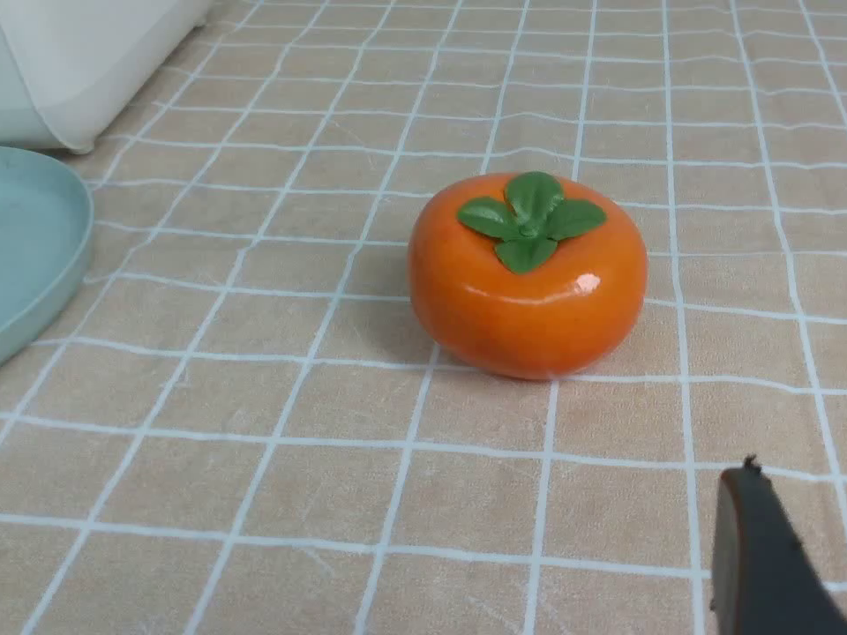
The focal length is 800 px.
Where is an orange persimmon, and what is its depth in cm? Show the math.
Pixel: (527, 273)
Opposite edges: (408, 276), (646, 276)
Size in the image = 646 - 408 = 238 px
Physical size ≈ 8.4 cm
Distance = focal length · physical size / size in the image = 800 · 8.4 / 238 = 28.2 cm
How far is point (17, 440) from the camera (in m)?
0.287
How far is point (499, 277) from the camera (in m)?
0.269
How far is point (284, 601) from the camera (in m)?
0.240
